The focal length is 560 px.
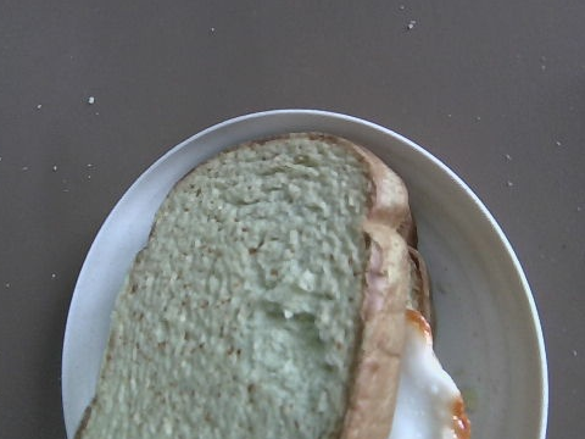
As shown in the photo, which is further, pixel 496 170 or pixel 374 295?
pixel 496 170

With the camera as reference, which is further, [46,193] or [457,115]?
[46,193]

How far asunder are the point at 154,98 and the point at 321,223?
0.537 feet

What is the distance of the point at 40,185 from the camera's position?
1.051 feet

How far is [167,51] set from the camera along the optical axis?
0.301 meters

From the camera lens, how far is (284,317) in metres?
0.164

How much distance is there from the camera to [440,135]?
0.778 feet

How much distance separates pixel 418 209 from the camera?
8.90 inches

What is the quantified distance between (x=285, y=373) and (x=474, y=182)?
0.119 metres

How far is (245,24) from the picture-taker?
0.285 m

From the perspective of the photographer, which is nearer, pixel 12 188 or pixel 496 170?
pixel 496 170

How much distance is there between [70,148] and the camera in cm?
31.7

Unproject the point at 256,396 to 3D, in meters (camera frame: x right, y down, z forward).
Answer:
(-0.010, 0.049, 0.157)

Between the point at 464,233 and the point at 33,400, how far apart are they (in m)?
0.235

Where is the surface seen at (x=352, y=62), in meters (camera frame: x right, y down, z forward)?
(0.028, -0.072, 0.258)

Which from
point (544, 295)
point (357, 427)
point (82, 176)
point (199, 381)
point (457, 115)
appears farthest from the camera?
point (82, 176)

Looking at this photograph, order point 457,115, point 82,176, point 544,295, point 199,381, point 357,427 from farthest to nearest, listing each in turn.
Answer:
point 82,176 > point 457,115 > point 544,295 > point 199,381 > point 357,427

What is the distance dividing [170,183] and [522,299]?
0.152 meters

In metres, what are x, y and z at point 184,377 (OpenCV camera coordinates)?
(-0.032, 0.047, 0.170)

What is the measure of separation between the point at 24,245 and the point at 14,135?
7.1 cm

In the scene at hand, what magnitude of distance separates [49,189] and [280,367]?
21.7 centimetres

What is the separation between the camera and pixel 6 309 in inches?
12.37

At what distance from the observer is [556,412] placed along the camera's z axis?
205 mm
